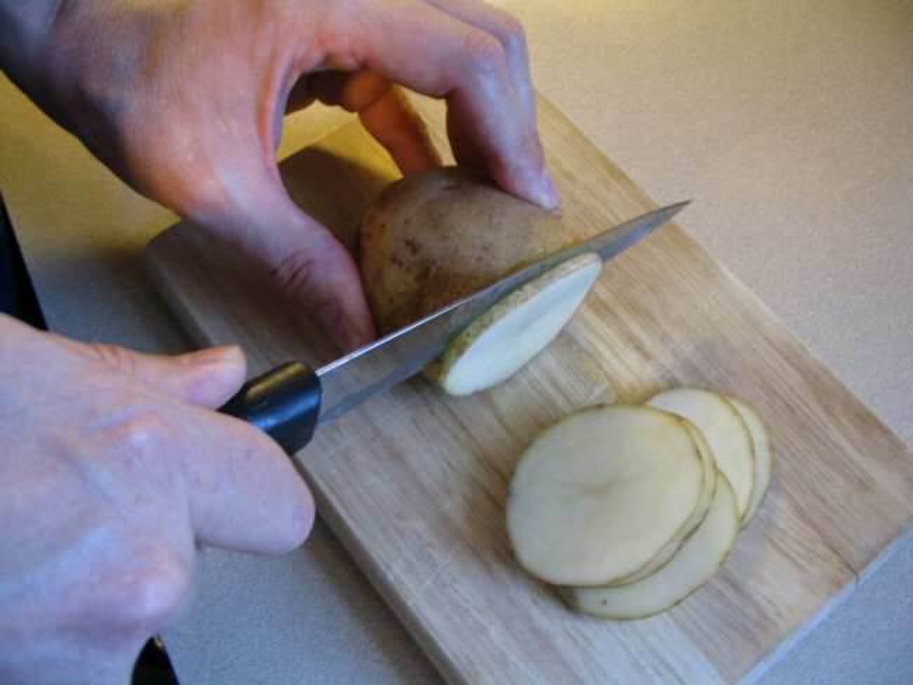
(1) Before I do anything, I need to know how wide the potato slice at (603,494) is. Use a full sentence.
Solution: For the potato slice at (603,494), the width is 53 millimeters.
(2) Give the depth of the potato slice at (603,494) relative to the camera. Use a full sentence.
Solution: The distance from the camera to the potato slice at (603,494) is 490 millimeters.
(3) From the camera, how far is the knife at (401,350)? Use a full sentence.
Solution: The depth at the knife at (401,350) is 489 millimeters.
